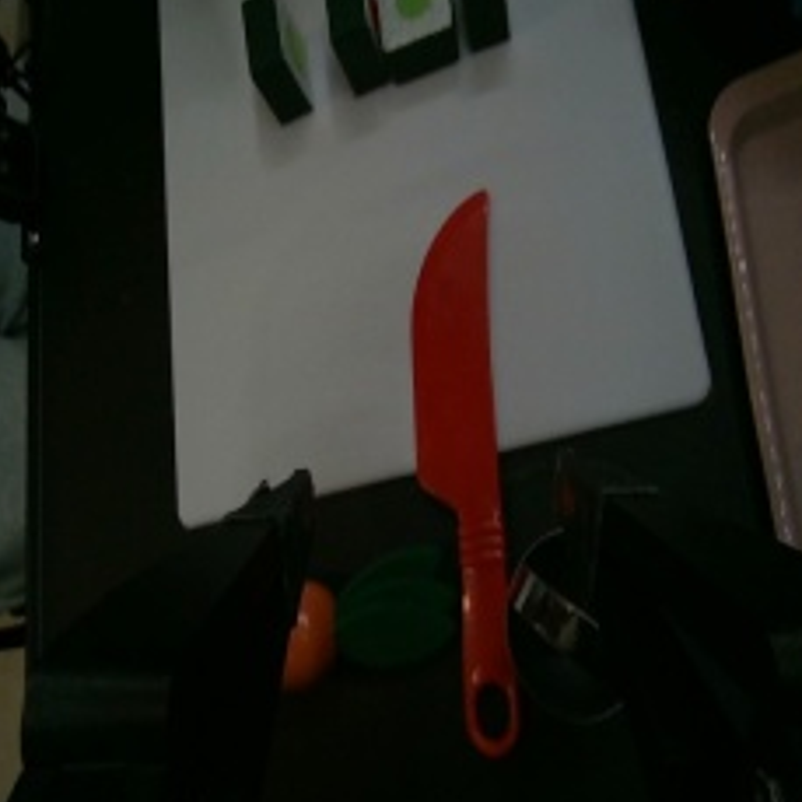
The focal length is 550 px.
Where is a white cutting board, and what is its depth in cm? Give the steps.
Pixel: (299, 250)
Edge pixels: (168, 250), (676, 230)
Apparent size = √((676 - 168)² + (250 - 230)²) = 508 px
True size ≈ 27.2 cm
Depth = focal length × true size / apparent size = 550 × 27.2 / 508 = 29.4 cm
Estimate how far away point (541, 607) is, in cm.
22.8
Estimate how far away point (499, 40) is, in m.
0.283
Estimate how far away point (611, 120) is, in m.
0.264
